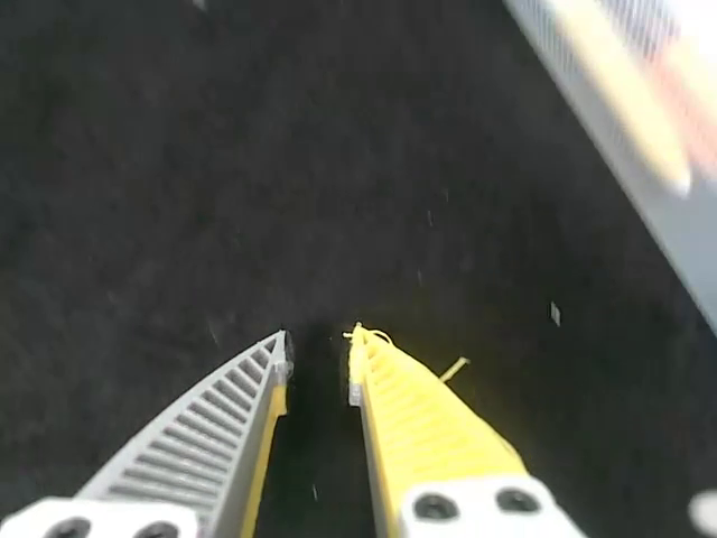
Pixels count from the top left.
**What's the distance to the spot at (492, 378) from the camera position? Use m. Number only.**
0.152

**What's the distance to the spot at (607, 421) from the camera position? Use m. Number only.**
0.154

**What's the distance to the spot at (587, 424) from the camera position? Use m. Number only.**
0.153

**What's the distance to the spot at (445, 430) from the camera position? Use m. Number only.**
0.095

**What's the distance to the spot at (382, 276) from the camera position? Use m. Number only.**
0.152

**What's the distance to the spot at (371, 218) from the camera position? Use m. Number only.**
0.154

